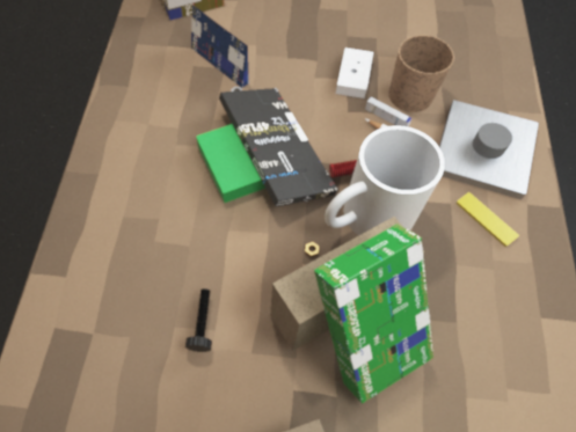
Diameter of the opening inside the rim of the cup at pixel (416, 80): 6 centimeters
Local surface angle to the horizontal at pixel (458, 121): 0°
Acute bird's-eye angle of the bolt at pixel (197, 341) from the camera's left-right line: 87°
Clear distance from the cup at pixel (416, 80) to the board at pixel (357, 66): 3 centimeters
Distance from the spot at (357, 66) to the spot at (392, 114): 8 centimeters
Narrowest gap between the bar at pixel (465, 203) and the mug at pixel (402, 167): 5 centimeters
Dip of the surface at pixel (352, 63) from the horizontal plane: 1°
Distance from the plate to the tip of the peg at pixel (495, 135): 2 centimeters
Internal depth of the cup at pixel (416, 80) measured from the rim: 6 centimeters
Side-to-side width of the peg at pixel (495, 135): 4 centimeters
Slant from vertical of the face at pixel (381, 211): 0°
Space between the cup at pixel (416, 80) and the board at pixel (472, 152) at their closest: 2 centimeters
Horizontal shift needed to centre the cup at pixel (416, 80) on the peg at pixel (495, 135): 11 centimeters
